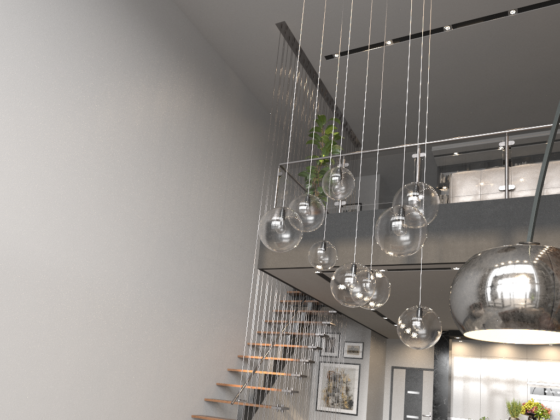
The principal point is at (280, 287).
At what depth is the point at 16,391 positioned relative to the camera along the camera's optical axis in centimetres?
413

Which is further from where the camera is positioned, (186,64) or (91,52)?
(186,64)

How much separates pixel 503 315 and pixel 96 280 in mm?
4551

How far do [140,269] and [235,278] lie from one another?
200 cm

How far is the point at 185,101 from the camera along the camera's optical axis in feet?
20.4

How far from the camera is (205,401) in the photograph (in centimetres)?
656

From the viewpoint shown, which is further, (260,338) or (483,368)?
(483,368)

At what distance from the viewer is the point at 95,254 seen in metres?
4.91

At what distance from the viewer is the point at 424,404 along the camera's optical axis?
9818mm

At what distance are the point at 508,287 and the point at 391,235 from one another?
1.10 meters

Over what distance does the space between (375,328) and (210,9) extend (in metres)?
5.96

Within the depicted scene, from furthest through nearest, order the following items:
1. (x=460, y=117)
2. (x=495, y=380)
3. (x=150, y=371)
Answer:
1. (x=495, y=380)
2. (x=460, y=117)
3. (x=150, y=371)

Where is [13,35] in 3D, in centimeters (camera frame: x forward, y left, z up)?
(414, 230, 218)

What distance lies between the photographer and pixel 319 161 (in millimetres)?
5874

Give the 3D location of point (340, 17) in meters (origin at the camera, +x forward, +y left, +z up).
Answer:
(6.02, -0.77, 3.40)

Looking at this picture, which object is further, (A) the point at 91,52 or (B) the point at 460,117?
(B) the point at 460,117

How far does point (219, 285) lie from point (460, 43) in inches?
179

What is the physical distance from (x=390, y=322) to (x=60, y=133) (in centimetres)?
590

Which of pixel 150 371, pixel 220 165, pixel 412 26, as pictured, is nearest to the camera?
pixel 150 371

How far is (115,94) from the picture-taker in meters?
5.17

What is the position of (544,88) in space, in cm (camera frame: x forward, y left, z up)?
(695, -385, 290)

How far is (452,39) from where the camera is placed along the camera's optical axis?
244 inches

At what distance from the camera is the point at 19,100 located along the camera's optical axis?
4.18m
